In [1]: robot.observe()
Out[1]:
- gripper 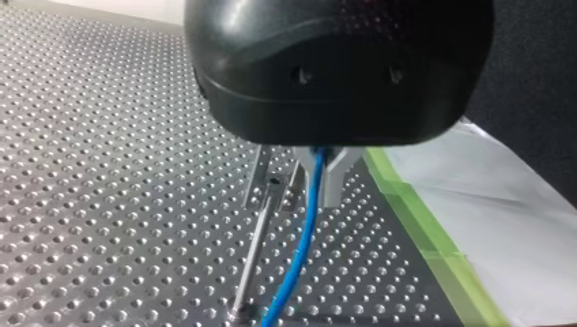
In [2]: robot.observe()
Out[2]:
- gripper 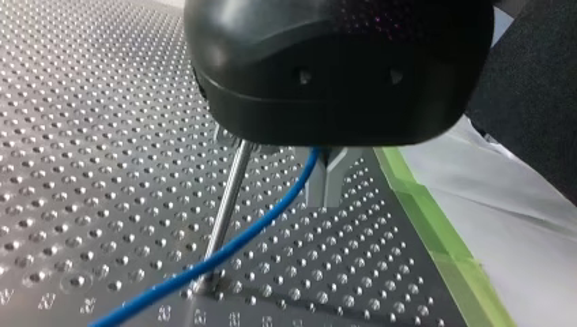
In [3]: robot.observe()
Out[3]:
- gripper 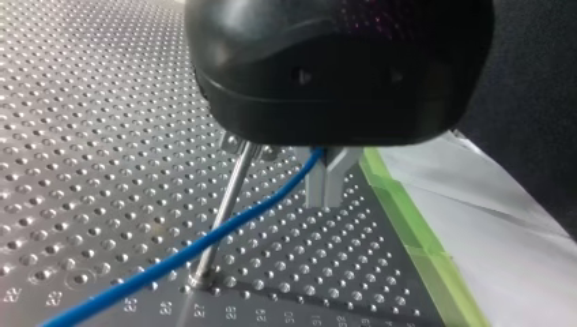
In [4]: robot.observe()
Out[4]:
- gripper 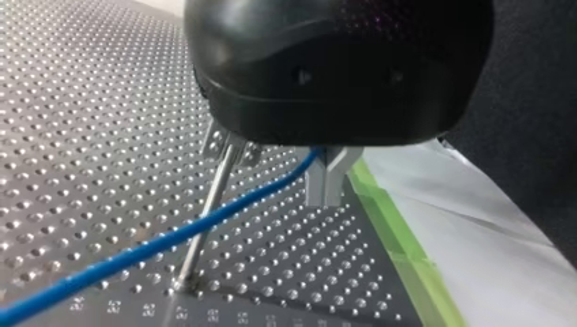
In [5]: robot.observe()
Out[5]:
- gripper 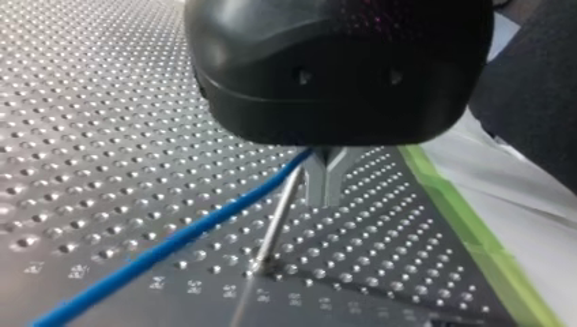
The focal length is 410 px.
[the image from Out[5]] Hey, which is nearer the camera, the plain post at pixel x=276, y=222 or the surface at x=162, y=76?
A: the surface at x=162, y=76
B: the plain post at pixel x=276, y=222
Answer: B
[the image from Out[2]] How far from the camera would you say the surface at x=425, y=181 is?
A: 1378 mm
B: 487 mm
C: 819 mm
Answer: B
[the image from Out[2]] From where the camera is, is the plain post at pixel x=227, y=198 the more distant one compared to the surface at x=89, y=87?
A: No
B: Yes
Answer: A
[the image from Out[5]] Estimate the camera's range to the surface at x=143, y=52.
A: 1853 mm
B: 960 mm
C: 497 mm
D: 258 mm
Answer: C
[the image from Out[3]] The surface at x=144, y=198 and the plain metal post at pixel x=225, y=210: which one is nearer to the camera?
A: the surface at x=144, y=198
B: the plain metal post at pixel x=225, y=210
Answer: B
